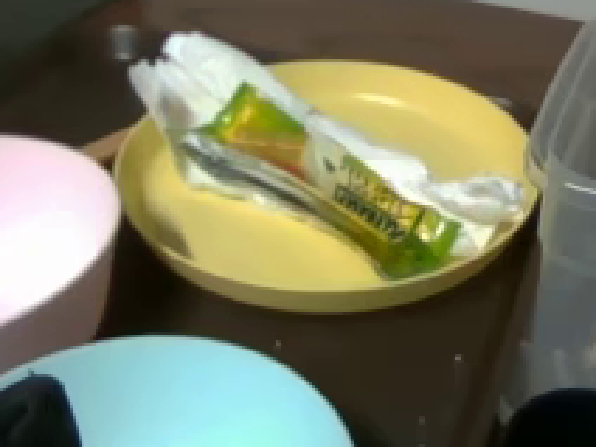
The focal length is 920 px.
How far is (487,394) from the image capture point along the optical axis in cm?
32.3

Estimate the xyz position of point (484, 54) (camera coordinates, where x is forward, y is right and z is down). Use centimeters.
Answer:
(54.3, 11.3, -10.2)

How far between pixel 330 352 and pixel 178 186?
0.122m

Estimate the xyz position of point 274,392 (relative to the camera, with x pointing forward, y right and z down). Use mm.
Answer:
(277, -5, 48)

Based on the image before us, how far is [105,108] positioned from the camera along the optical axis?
498mm

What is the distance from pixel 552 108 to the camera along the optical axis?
0.285 meters

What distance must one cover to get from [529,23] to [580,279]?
0.346 m

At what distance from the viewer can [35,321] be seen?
0.309 meters

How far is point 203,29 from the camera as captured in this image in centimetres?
57.7

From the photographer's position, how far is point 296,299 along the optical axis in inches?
14.19

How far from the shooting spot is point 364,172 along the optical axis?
389mm

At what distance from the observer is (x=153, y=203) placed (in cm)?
42.1

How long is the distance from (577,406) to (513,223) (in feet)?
0.396

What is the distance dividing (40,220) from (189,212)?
63mm

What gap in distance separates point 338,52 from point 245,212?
0.168m

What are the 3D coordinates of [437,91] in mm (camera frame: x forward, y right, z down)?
(474, 73, -69)

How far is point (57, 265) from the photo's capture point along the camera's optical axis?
37.7 cm

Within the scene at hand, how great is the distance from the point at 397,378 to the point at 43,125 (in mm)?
238
